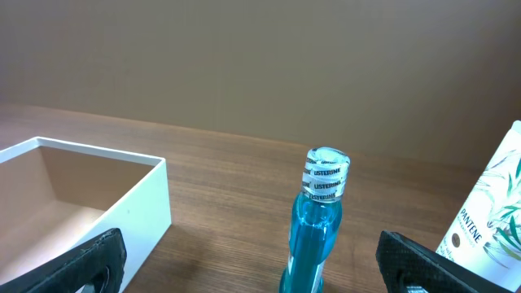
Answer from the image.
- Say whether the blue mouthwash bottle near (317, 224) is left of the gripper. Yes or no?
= No.
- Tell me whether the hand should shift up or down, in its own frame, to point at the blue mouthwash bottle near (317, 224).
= down
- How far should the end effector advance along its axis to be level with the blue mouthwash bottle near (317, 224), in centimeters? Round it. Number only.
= 8
